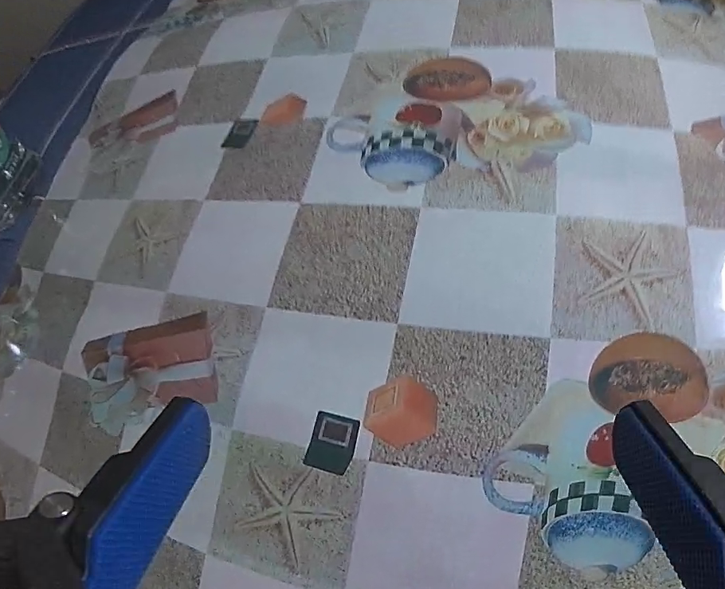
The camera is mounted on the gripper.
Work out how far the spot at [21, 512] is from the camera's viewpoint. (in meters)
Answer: 0.225
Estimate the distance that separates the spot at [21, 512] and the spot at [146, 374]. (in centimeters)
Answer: 13.6
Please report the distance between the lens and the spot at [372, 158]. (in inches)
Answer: 10.1
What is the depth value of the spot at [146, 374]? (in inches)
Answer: 9.4
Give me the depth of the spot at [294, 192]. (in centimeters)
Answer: 26.2
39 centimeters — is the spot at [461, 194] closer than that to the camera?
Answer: Yes
